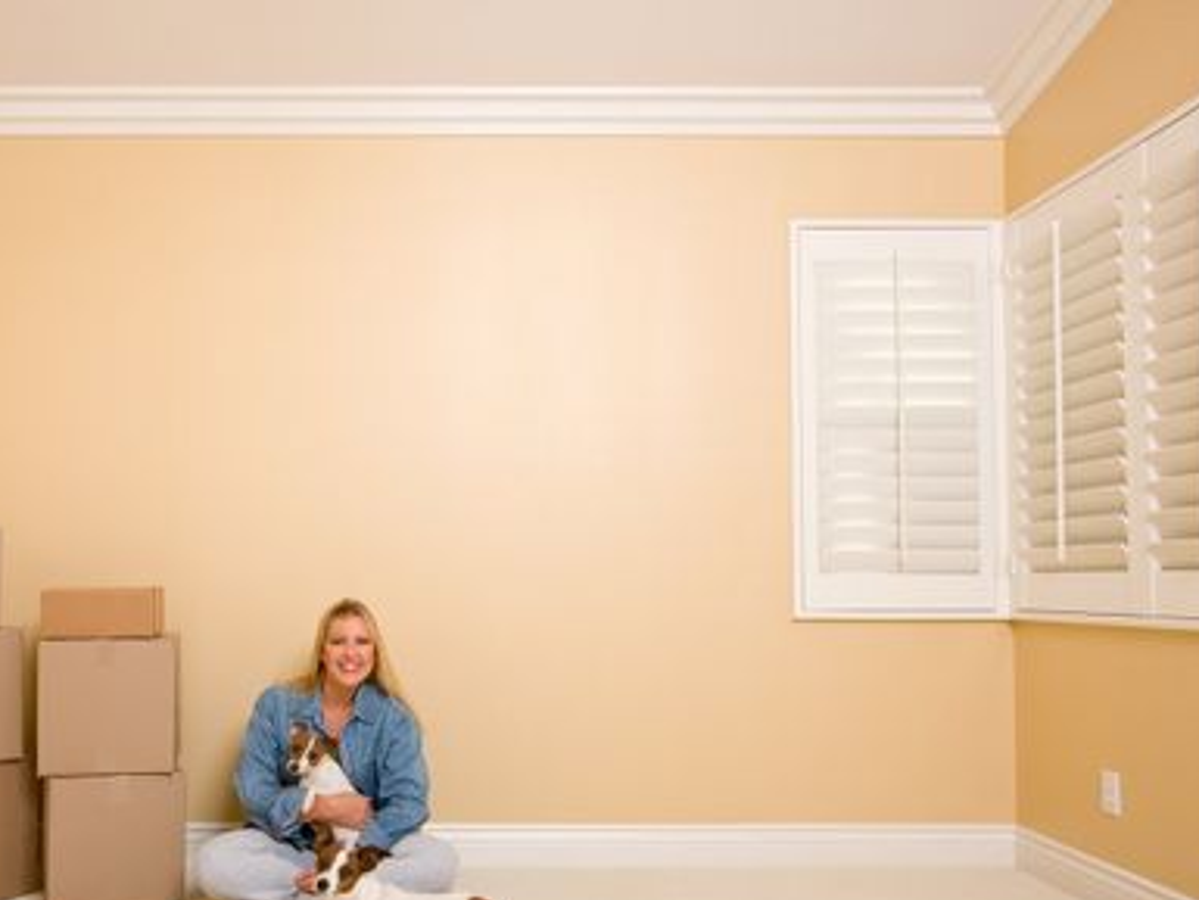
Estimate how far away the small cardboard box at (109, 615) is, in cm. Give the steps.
Opposite edges: (39, 613), (164, 612)
True size ≈ 36.7 cm
Apparent size = √((164 − 39)² + (613 − 612)²) = 125 px
Focal length ≈ 1140 px
Distance = focal length × true size ÷ apparent size = 1140 × 36.7 ÷ 125 = 334.7 cm
